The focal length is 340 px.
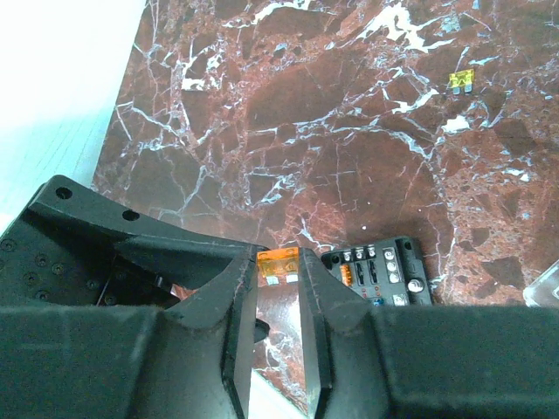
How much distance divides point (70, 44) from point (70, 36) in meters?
0.012

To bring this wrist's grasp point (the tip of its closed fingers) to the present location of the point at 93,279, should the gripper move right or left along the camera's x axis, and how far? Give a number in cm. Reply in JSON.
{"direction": "left", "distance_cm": 9.3}

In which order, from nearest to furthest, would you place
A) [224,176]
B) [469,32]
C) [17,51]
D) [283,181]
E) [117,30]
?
[469,32]
[283,181]
[224,176]
[17,51]
[117,30]

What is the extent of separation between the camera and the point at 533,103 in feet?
0.874

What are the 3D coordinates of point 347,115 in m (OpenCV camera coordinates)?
(0.068, -0.101, 0.357)

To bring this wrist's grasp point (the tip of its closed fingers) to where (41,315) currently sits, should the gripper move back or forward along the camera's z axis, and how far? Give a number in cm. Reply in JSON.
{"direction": "back", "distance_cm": 11.6}

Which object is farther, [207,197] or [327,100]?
[207,197]

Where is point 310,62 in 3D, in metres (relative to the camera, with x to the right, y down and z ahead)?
(0.033, -0.171, 0.389)

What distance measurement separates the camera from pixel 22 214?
162 mm

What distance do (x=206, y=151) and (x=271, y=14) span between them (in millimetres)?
194

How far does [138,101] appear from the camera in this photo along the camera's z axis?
58.7cm

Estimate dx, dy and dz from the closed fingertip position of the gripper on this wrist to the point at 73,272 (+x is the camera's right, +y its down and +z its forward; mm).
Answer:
(-100, 13, 23)

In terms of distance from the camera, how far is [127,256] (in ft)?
0.599

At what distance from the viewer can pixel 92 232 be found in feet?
0.562

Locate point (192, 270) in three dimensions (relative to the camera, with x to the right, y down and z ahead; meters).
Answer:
(-0.048, 0.031, 0.183)

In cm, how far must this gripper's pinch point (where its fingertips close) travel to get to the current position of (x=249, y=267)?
3.2

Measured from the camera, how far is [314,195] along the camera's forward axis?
0.371 m

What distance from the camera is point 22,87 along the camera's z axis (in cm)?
55.9

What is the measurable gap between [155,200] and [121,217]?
0.374m

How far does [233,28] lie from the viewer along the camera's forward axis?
1.531 feet

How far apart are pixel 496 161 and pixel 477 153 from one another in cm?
1.6

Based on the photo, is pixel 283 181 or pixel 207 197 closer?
pixel 283 181

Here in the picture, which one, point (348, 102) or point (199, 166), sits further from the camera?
point (199, 166)

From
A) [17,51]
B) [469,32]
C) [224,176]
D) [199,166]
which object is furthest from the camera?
[17,51]

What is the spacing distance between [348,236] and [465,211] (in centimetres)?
10.8

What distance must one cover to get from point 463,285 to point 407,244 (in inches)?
2.14

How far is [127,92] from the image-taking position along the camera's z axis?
612mm
